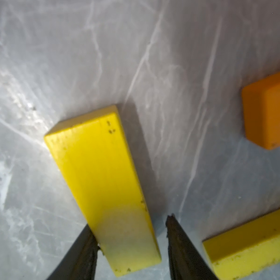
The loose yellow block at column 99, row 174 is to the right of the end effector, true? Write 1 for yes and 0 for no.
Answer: 0
